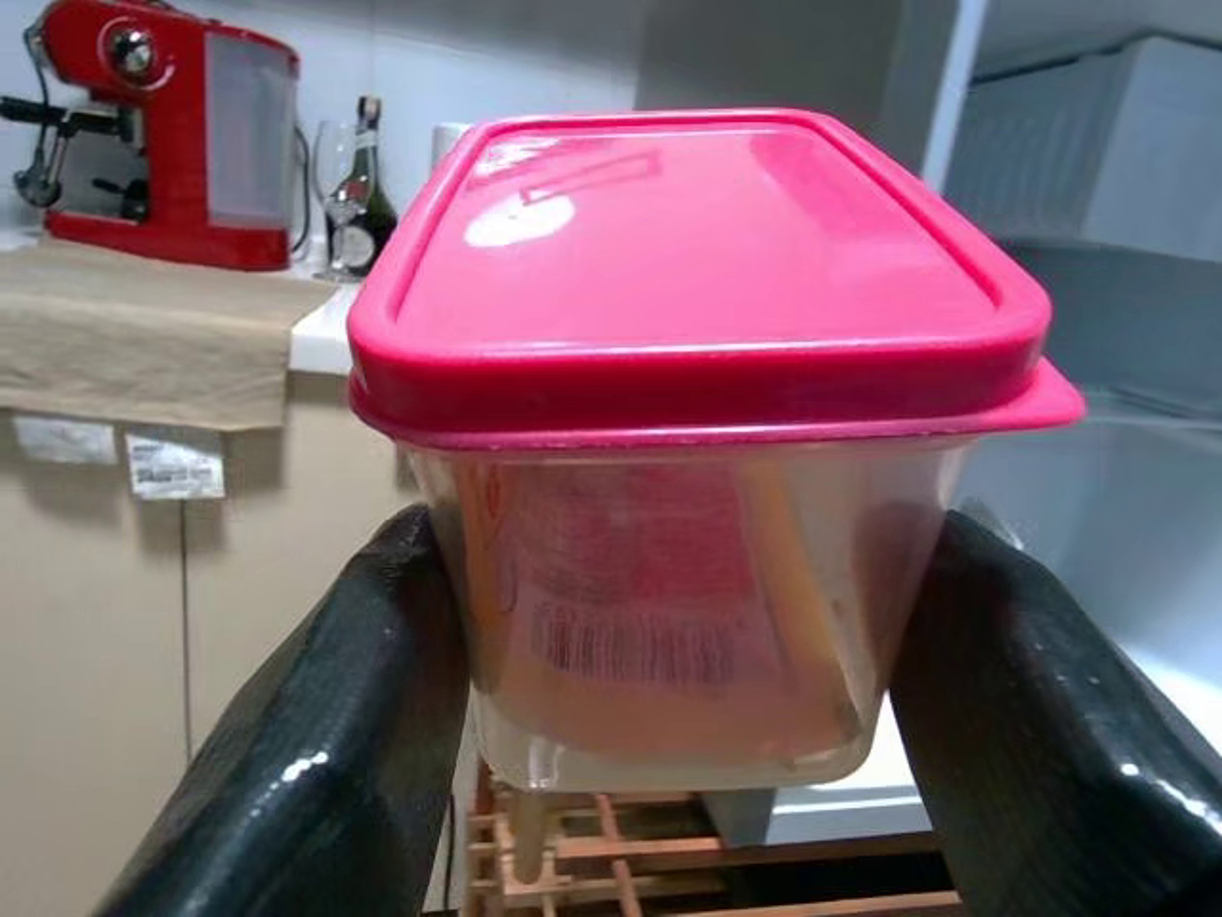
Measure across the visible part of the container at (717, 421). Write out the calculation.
Real span ~ 10.3 cm
Edge pixels: (702, 111), (735, 786)
Apparent span = sqrt((735 - 702)**2 + (786 - 111)**2) = 676 px
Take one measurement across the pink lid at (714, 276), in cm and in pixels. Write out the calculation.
Real span ~ 6.3 cm
Edge pixels: (364, 288), (1018, 267)
Apparent span = sqrt((1018 - 364)**2 + (288 - 267)**2) = 654 px
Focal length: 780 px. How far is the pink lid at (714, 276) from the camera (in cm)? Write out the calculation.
Distance = focal length * real span / apparent span = 780 * 6.3 / 654 = 7.5 cm
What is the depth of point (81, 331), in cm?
61.7
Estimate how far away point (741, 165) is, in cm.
10.9
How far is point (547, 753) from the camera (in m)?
0.10
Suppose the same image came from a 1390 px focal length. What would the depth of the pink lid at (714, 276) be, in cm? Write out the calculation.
Distance = focal length * real span / apparent span = 1390 * 6.3 / 654 = 13.4 cm
